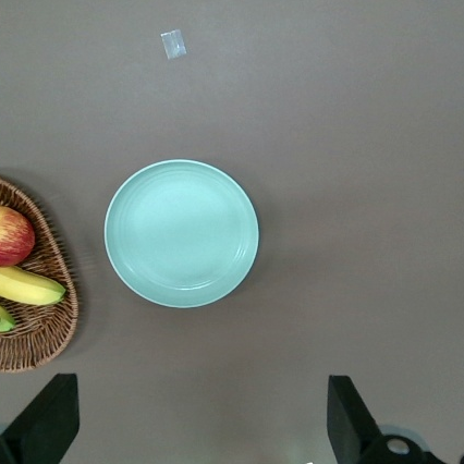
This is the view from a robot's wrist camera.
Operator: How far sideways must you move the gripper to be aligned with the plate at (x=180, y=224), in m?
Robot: left 0.057 metres
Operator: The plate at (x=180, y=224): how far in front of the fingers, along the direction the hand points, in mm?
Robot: 398 millimetres
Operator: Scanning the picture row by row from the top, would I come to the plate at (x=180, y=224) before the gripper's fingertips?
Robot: yes
